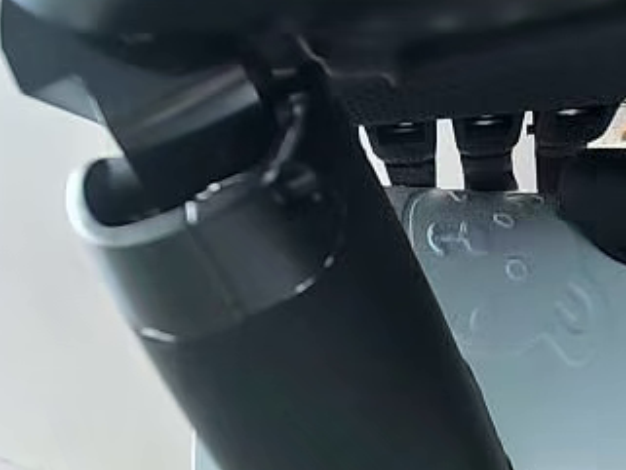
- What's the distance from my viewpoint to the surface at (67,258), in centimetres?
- Approx. 74.4 cm.
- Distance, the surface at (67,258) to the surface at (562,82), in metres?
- Approx. 0.740 m.
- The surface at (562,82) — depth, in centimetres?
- Approx. 7.5 cm.
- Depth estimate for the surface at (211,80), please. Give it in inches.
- Approx. 2.5 in.
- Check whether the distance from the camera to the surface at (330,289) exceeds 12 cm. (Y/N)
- N.
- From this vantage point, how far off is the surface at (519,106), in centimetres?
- Approx. 8.4 cm.
